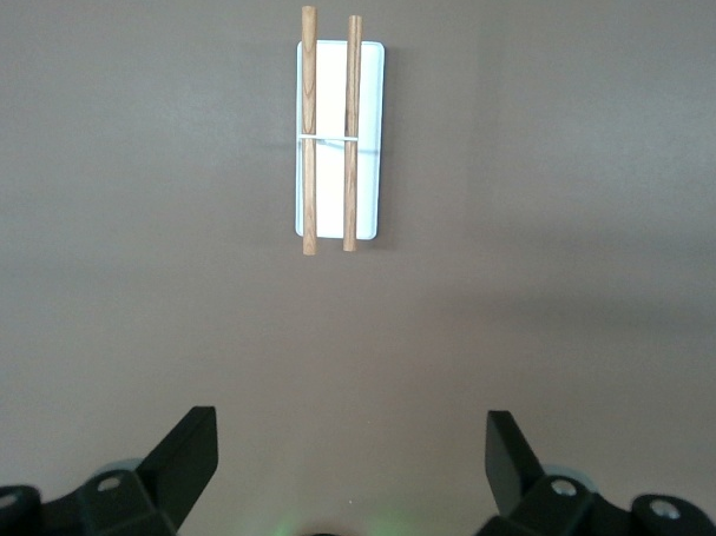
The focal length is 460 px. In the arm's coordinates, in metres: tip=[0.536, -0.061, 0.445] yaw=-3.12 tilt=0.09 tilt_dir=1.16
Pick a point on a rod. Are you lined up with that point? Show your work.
Rod: pixel (355, 20)
Spot straight below the gripper: (385, 255)
Gap right in the picture ≈ -0.022 m
Gap up in the picture ≈ 0.255 m
Picture right, in the arm's axes = (cos(yaw), sin(yaw)) = (cos(-3.12), sin(-3.12)) = (-1.000, -0.022)
Picture up, in the arm's axes = (-sin(yaw), cos(yaw)) = (0.022, -1.000)
Move = gap right · picture right + gap up · picture up = -0.022 · (-1.000, -0.022) + 0.255 · (0.022, -1.000) = (0.028, -0.255) m
New position = tip + move = (0.536, -0.061) + (0.028, -0.255) = (0.564, -0.316) m
Length of the move = √(0.028² + (-0.255)²) = 0.257 m
Lined up (within 0.02 m)? 0.257 ≥ 0.02, so no
